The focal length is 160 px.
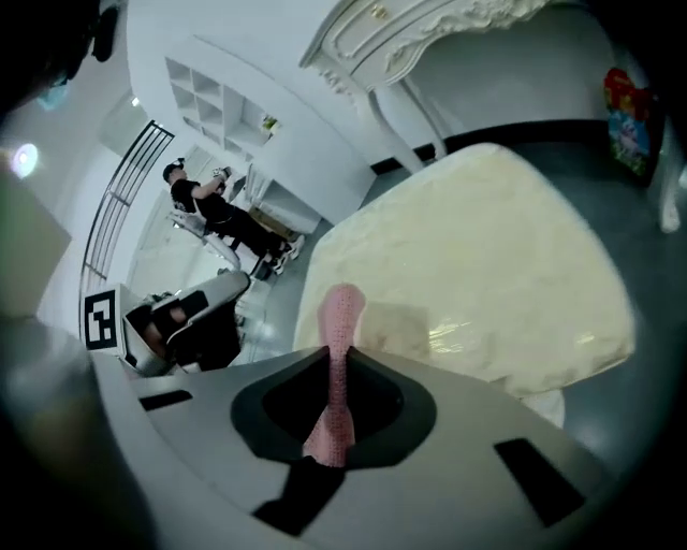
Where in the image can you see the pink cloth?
(337, 353)

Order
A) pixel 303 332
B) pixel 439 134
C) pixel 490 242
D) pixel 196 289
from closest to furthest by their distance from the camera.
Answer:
1. pixel 490 242
2. pixel 196 289
3. pixel 303 332
4. pixel 439 134

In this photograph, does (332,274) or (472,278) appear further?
(332,274)

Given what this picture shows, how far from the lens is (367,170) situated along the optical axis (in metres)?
1.15

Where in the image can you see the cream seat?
(484,248)

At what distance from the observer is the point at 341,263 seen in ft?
0.69

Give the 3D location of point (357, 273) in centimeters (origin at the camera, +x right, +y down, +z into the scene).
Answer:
(1.9, 0.5, 17.8)

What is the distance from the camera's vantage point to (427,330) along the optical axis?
3.90 inches

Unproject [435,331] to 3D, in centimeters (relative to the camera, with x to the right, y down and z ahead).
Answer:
(6.3, 4.2, 9.5)

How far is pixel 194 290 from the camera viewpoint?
11.9cm

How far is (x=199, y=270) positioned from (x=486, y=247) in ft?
19.58

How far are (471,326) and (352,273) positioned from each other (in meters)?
0.13

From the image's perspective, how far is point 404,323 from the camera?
0.11 metres

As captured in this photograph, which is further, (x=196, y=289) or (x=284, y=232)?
(x=284, y=232)

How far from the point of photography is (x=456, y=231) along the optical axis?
112mm

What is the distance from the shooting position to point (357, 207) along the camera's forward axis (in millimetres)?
1164

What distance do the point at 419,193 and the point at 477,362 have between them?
0.542 feet

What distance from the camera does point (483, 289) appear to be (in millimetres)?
83

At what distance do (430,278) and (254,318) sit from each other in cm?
219.2
